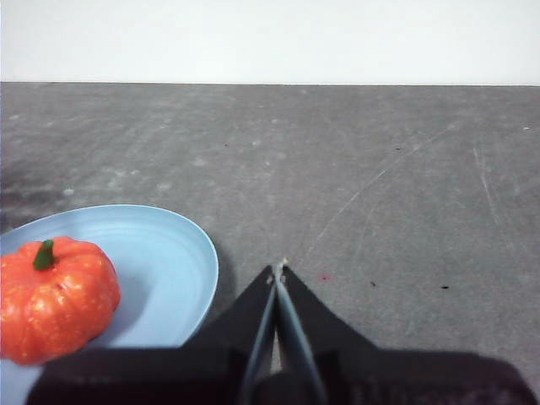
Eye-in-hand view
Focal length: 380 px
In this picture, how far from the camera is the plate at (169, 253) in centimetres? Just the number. 31.7
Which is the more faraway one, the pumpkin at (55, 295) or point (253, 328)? pumpkin at (55, 295)
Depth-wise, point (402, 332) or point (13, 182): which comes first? point (402, 332)
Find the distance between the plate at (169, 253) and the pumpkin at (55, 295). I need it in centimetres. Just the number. 10.8
